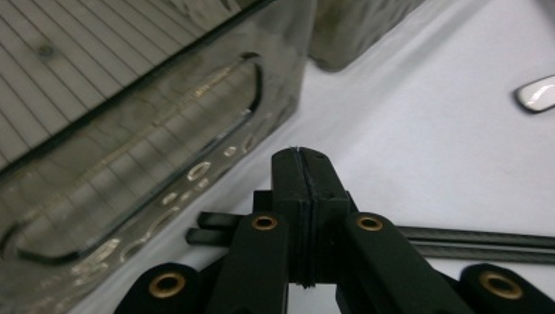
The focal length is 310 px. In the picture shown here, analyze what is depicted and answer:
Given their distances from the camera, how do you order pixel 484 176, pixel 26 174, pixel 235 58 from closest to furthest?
pixel 26 174, pixel 235 58, pixel 484 176

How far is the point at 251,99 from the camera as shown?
0.374ft

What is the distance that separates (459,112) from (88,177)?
0.17 meters

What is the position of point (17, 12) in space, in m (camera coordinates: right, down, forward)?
(-0.161, -0.090, 0.184)

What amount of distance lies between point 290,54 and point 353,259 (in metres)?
0.08

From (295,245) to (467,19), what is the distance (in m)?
0.20

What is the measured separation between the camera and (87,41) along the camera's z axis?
0.17m

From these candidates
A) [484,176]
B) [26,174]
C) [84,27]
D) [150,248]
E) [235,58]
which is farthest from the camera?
[84,27]

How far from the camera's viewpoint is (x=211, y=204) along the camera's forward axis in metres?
0.14

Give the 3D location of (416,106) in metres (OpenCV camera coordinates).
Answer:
(0.074, -0.027, 0.165)

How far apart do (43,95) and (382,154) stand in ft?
0.58

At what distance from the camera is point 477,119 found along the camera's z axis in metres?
0.16

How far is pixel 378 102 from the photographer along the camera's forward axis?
6.48 inches

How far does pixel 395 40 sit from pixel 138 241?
0.18 meters

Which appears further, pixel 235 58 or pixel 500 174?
pixel 500 174

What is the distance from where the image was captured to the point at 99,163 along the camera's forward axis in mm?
73

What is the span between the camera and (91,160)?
0.230ft

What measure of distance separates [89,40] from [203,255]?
5.66 inches

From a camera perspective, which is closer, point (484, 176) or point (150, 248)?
point (150, 248)

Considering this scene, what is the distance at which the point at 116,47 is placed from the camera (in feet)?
0.57

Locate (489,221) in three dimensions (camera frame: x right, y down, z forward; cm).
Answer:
(9.4, 2.9, 13.8)

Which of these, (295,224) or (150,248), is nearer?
(295,224)

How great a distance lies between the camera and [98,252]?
9.9 cm
